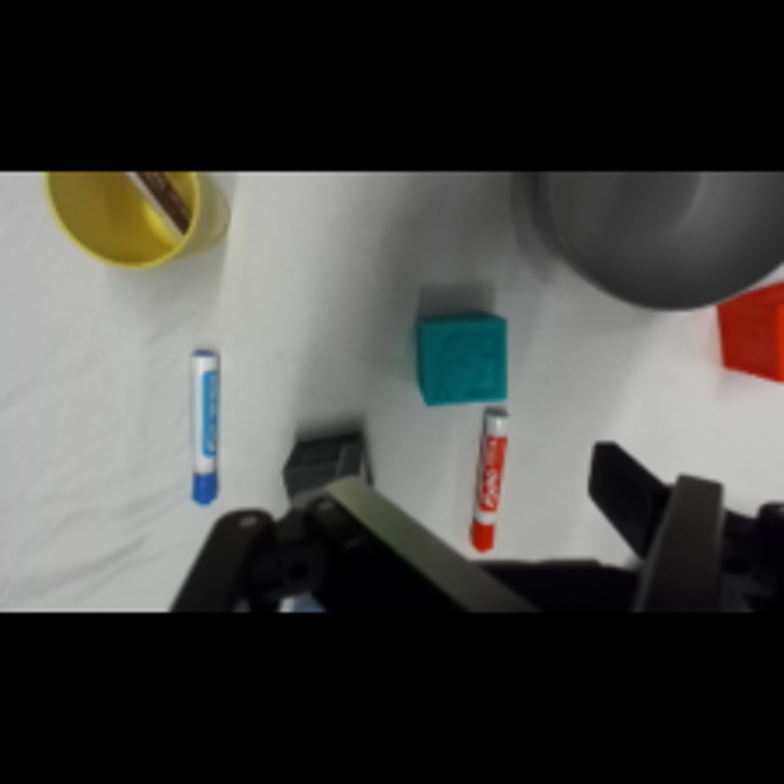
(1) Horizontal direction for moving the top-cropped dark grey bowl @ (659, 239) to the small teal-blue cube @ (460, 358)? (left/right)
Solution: left
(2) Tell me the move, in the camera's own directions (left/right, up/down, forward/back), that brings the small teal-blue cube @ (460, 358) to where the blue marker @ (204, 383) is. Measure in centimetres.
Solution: left: 18.6, then down: 1.5, then forward: 3.4
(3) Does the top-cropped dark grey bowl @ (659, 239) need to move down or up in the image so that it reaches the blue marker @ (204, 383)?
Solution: down
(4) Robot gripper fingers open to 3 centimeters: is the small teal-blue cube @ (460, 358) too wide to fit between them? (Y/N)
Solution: Y
